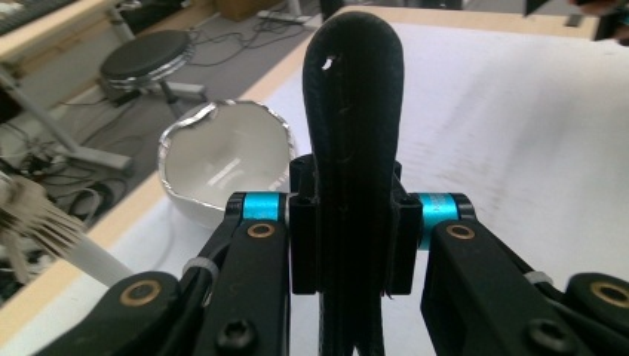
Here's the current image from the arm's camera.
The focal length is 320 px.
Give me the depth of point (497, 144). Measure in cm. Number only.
38.0

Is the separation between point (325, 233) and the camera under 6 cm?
No.

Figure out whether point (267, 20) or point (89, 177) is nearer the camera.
point (89, 177)

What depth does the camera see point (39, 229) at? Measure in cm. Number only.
21.1

